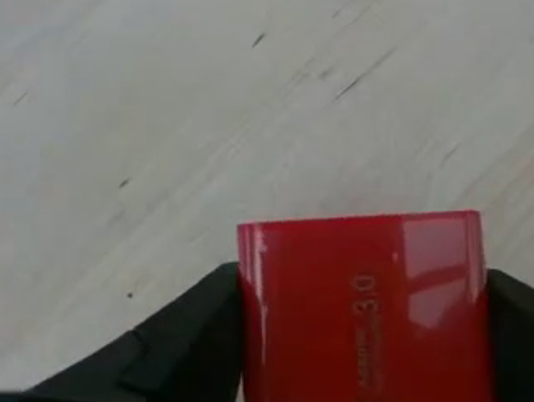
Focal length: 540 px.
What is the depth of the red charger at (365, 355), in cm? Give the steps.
Physical size ≈ 4.2 cm
Opposite edges: (247, 361), (488, 349)
Size in pixels = √((488 - 247)² + (361 - 349)²) = 241 px
Depth = focal length · physical size / size in pixels = 540 · 4.2 / 241 = 9.4 cm
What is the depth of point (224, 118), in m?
0.127
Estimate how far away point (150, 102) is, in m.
0.127
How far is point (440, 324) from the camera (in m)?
0.093
